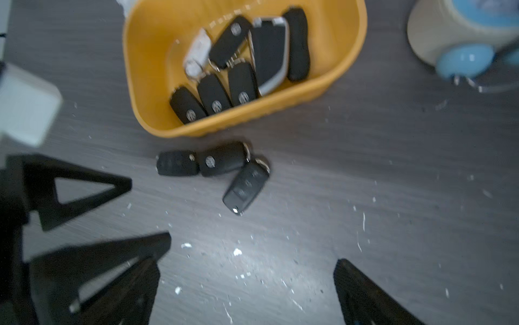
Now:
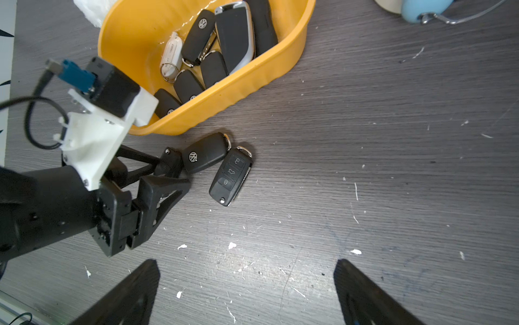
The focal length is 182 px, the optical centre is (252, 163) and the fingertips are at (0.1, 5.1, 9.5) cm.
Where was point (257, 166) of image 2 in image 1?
[272, 181]
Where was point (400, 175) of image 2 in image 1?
[406, 214]
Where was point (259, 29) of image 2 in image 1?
[294, 49]
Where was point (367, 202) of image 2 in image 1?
[372, 233]
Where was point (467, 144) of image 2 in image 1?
[469, 197]
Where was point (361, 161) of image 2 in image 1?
[372, 195]
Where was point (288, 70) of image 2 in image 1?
[317, 97]
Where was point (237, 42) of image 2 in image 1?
[271, 60]
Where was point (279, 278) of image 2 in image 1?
[280, 289]
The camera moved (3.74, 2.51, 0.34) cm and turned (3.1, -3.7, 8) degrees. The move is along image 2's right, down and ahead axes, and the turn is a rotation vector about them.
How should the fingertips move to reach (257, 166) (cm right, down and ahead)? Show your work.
In image 1: (272, 181)
Lens distortion: small
Without the rotation = (272, 181) rotated by (-3.1, 3.7, -8) degrees = (287, 187)
Parallax in x = 287 - 257 = 30 px
Pixels from centre = 287 - 252 = 35 px
Depth = (focal length * move right - pixels from centre * move ahead) / parallax = (182 * 3.74 - 35 * 0.34) / 30 = (680.68 - 11.9) / 30 = 668.78 / 30 = 22.3 cm
Right of the camera = (x - centre x) * depth / focal length = (257 - 252) * 22.3 / 182 = 0.6 cm
Down from the camera = (y - centre y) * depth / focal length = (166 - 163) * 22.3 / 182 = 0.4 cm
From the fingertips = (right, down, depth) - fingertips = (0.6, 0.4, 22.3) - (0.1, 5.1, 9.5) = (0.5, -4.7, 12.8) cm
Between the fingers? no
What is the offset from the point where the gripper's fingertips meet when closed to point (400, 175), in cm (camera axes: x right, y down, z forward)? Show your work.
In image 1: (406, 214)
Lens distortion: small
Without the rotation = (406, 214) rotated by (-3.1, 3.7, -8) degrees = (437, 204)
Parallax in x = 437 - 400 = 37 px
Pixels from centre = 437 - 252 = 185 px
Depth = (focal length * move right - pixels from centre * move ahead) / parallax = (182 * 3.74 - 185 * 0.34) / 37 = (680.68 - 62.9) / 37 = 617.78 / 37 = 16.7 cm
Right of the camera = (x - centre x) * depth / focal length = (400 - 252) * 16.7 / 182 = 13.6 cm
Down from the camera = (y - centre y) * depth / focal length = (175 - 163) * 16.7 / 182 = 1.1 cm
From the fingertips = (right, down, depth) - fingertips = (13.6, 1.1, 16.7) - (0.1, 5.1, 9.5) = (13.5, -4.0, 7.2) cm
Between the fingers? no
